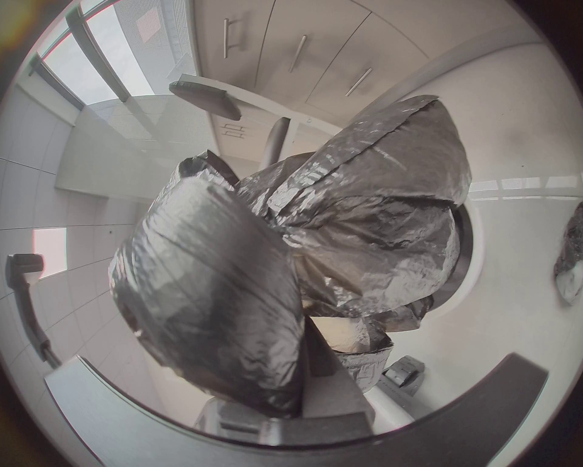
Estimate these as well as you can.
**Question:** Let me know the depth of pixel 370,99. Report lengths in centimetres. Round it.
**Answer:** ~45 cm

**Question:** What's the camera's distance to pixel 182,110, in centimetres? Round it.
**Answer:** ~100 cm

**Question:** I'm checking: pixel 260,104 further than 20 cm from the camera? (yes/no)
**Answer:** yes

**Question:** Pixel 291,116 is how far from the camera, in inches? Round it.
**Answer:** ~15 in

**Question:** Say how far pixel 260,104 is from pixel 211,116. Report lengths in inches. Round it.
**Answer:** ~22 in

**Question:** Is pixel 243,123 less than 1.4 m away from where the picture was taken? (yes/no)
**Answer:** yes

